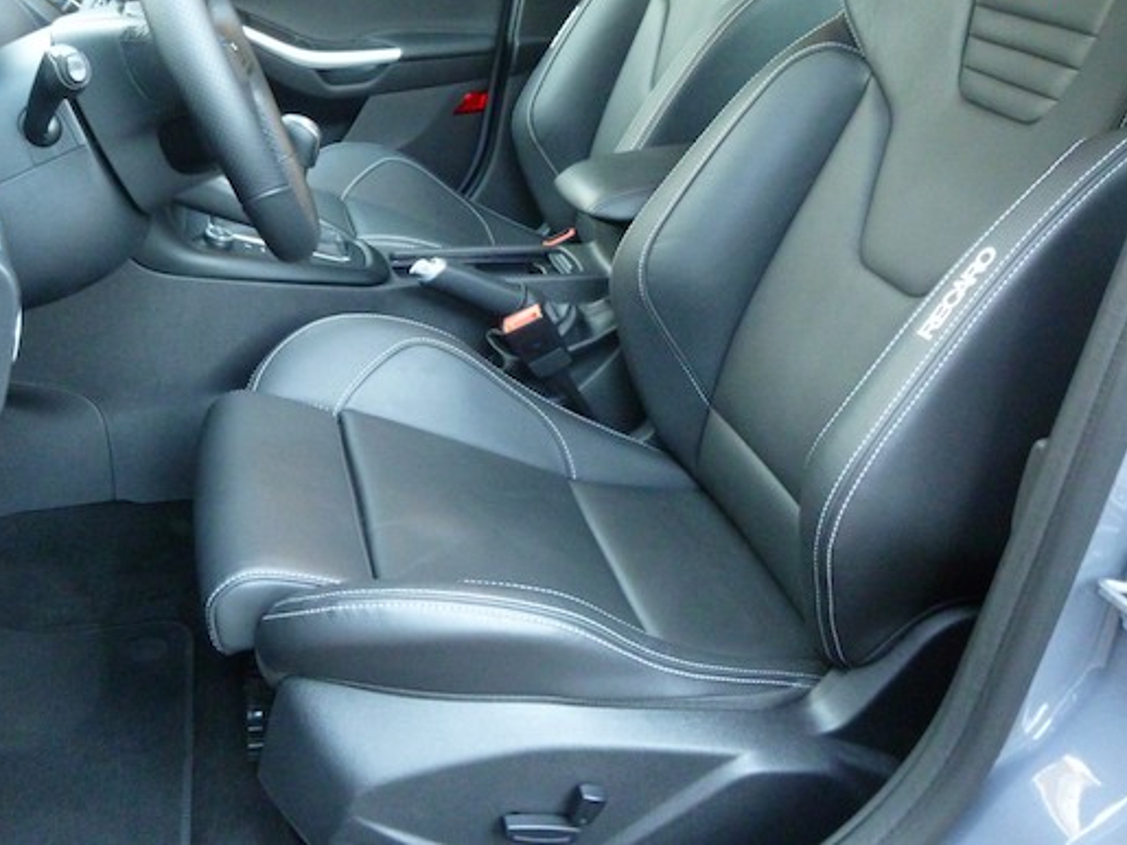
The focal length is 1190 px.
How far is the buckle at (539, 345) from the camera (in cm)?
131.3
